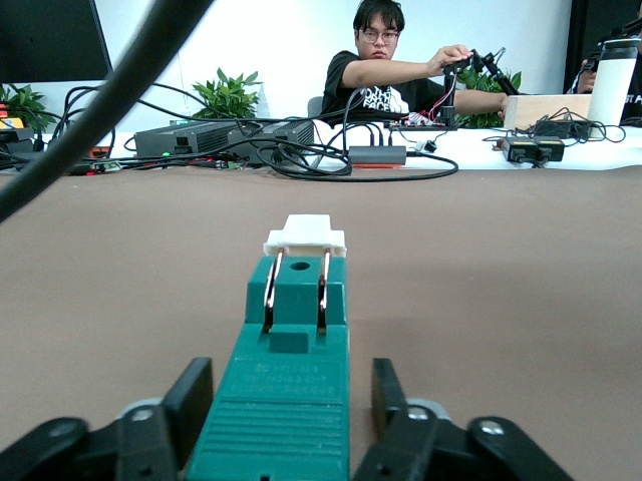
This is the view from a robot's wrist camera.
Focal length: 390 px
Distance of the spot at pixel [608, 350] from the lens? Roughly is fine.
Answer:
0.19m
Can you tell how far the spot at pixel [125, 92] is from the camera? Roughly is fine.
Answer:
0.08m
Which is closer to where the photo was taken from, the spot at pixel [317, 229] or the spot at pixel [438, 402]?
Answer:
the spot at pixel [438, 402]
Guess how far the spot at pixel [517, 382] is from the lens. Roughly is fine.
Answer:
0.17m
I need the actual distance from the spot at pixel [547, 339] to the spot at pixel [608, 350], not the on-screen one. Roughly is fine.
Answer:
0.03m
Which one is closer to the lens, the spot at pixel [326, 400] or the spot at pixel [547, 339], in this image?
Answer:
the spot at pixel [326, 400]
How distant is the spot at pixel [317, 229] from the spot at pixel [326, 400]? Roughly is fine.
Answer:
0.09m
